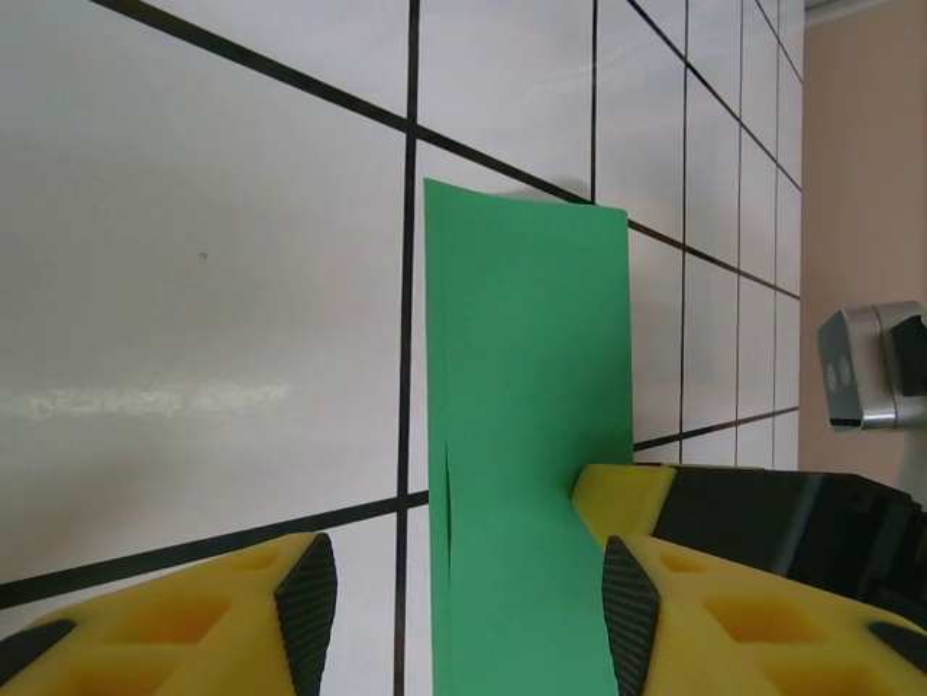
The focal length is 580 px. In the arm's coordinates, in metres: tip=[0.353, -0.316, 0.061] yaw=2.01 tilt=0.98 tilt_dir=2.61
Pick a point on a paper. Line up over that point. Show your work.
Paper: at (529, 435)
Where the gripper would land: (288, 509)
Gap right in the image ≈ 0.090 m
Gap up in the image ≈ 0.008 m
Image right, in the arm's axes = (cos(yaw), sin(yaw)) = (cos(2.01), sin(2.01)) = (-0.425, 0.905)
Image up, in the arm's axes = (-sin(yaw), cos(yaw)) = (-0.905, -0.425)
Move = gap right × image right + gap up × image up = 0.090 × (-0.425, 0.905) + 0.008 × (-0.905, -0.425) = (-0.045, 0.078) m
New position = tip + move = (0.353, -0.316) + (-0.045, 0.078) = (0.308, -0.238) m
Length of the move = √((-0.045)² + 0.078²) = 0.090 m
Lined up already (within 0.02 m)? 0.090 ≥ 0.02, so no
